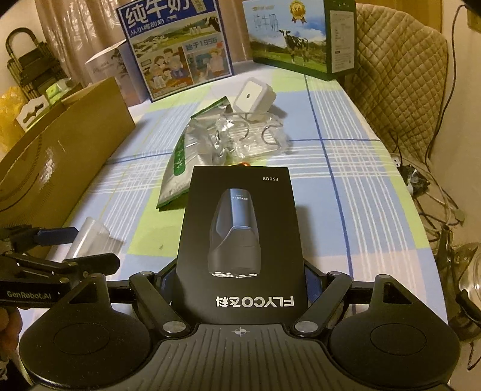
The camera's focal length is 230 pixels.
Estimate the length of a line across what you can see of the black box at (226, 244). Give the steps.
Actual span ≈ 6.9 cm
Edges: (179, 243), (301, 246)
Span in the image = √((301 - 179)² + (246 - 243)²) = 122 px
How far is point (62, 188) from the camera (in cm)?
26.6
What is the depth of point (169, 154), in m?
0.33
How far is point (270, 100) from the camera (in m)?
0.31
